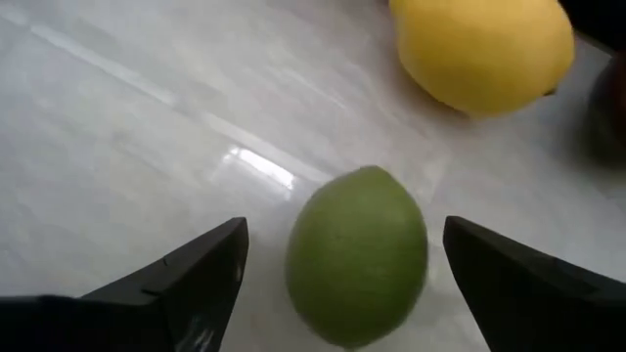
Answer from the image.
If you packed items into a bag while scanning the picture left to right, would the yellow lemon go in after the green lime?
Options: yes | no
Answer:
yes
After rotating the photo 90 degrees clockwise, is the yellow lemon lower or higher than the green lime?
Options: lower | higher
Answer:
lower
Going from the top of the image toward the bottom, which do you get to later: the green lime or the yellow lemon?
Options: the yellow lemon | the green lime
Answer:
the green lime
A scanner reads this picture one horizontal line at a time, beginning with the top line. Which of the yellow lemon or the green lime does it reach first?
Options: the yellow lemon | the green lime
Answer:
the yellow lemon
